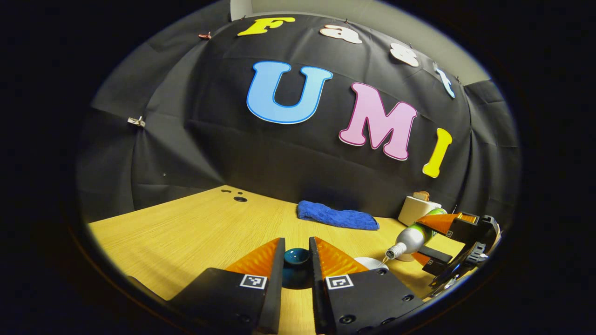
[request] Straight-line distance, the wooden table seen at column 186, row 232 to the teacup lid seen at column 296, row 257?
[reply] 25.6cm
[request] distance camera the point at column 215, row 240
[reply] 23.9cm
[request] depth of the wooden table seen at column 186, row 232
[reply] 21.9cm
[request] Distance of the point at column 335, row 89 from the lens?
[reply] 52.2cm
